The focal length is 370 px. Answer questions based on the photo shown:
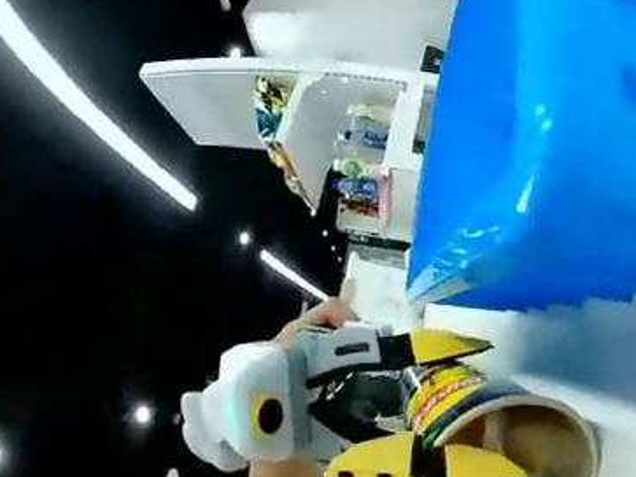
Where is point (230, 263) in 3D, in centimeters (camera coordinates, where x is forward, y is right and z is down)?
(431.2, -105.3, 28.2)

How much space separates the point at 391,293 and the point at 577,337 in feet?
3.46

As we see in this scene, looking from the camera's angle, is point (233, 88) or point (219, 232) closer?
point (233, 88)

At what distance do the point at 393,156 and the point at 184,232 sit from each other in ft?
9.24

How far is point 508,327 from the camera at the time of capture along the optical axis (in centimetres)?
22.5

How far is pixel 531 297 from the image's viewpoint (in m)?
0.13

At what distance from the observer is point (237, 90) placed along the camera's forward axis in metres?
1.45

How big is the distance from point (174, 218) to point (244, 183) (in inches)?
47.68

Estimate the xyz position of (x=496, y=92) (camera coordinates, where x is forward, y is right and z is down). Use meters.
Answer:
(0.222, 0.118, -0.105)

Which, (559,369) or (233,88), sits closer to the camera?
(559,369)

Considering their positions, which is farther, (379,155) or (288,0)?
(288,0)

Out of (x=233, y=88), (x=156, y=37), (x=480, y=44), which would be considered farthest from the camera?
(x=156, y=37)

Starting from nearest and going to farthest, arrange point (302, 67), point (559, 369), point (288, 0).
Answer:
point (559, 369), point (302, 67), point (288, 0)

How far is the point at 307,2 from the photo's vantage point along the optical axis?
2.67 meters

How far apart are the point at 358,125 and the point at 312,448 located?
52.45 inches

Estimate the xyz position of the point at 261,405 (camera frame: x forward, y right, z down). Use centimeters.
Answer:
(20.7, -3.9, 9.8)

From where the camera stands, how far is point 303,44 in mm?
2929

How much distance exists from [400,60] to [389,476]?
3076 millimetres

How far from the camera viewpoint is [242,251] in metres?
4.50

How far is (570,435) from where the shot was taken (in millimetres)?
98

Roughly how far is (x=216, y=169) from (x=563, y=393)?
3.89 meters

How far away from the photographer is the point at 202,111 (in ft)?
5.52

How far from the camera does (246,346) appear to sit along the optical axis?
0.815 feet
